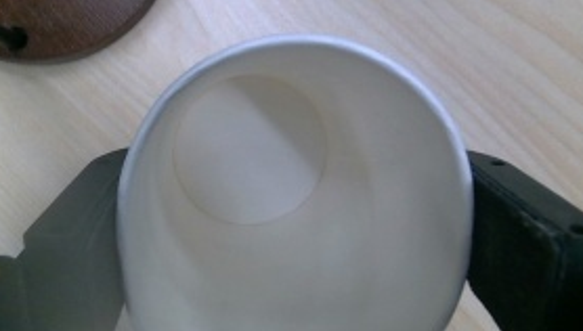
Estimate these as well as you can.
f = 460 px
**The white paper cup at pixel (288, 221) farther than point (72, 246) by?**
9.6 cm

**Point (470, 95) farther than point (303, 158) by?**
3.2 cm

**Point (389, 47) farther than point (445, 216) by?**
9.4 cm

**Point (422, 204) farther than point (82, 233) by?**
3.1 cm

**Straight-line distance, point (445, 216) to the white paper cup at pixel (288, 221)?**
7.6 cm

